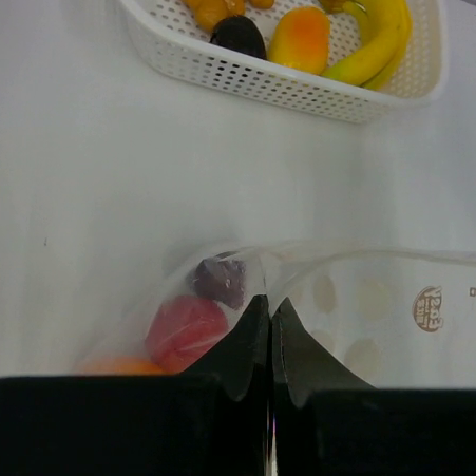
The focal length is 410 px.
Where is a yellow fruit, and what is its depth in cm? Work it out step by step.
Location: (299, 46)
Edges: (275, 31), (329, 44)
Size in pixels = √((329 − 275)² + (44 − 31)²) = 56 px
Physical size ≈ 5.7 cm
Distance = focal length × physical size ÷ size in pixels = 410 × 5.7 ÷ 56 = 41.7 cm
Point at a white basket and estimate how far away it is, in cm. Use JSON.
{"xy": [168, 39], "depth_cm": 32.8}
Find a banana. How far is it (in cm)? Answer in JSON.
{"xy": [358, 68], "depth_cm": 41.8}
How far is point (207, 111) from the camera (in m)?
0.421
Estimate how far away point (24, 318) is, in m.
0.325
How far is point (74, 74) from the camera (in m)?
0.377
